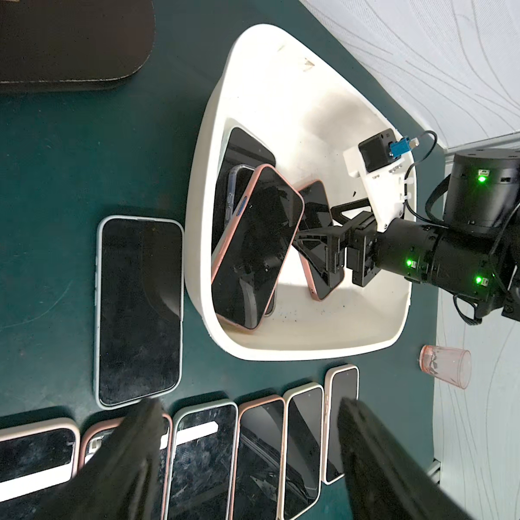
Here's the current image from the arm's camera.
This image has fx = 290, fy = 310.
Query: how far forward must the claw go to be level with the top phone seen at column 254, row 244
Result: 19.4 centimeters
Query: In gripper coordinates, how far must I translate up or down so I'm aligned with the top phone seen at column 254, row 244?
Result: down: 3.4 centimeters
